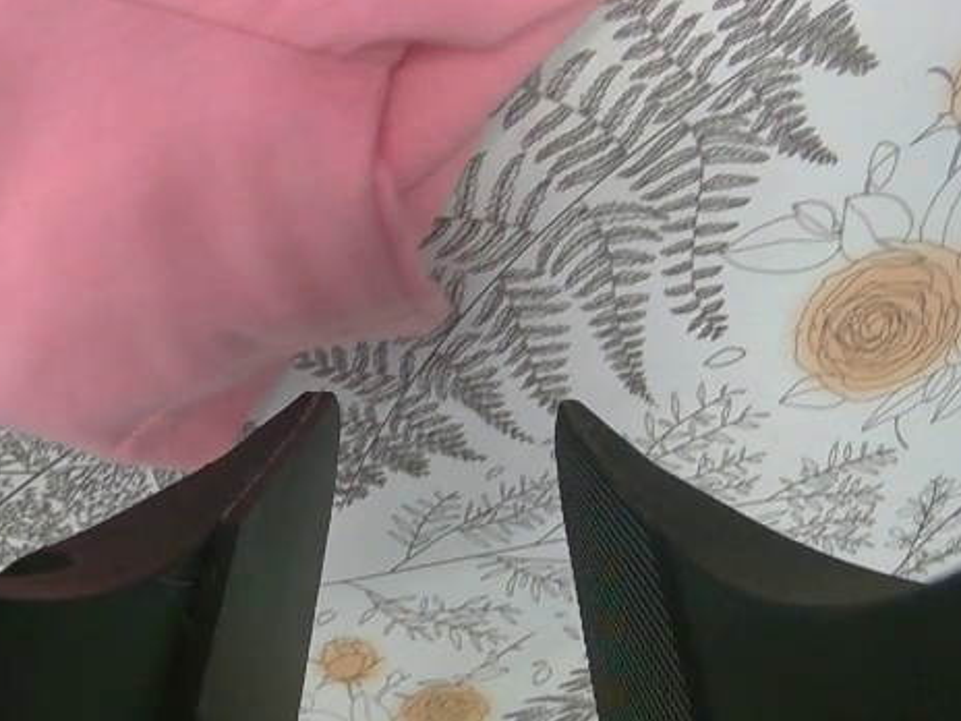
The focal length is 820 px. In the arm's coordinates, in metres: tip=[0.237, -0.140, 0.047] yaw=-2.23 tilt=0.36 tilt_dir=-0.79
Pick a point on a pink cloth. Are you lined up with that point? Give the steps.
Pink cloth: at (154, 75)
Spot straight below the gripper: (434, 321)
Error right in the image ≈ -0.042 m
Error up in the image ≈ 0.061 m
Image right, in the arm's axes = (cos(yaw), sin(yaw)) = (cos(-2.23), sin(-2.23)) = (-0.612, -0.790)
Image up, in the arm's axes = (-sin(yaw), cos(yaw)) = (0.790, -0.612)
Move = error right × image right + error up × image up = -0.042 × (-0.612, -0.790) + 0.061 × (0.790, -0.612) = (0.074, -0.004) m
Goal = tip + move = (0.237, -0.140) + (0.074, -0.004) = (0.311, -0.144) m
Length of the move = √(0.074² + (-0.004)²) = 0.074 m
Lined up (within 0.02 m)? 0.074 ≥ 0.02, so no
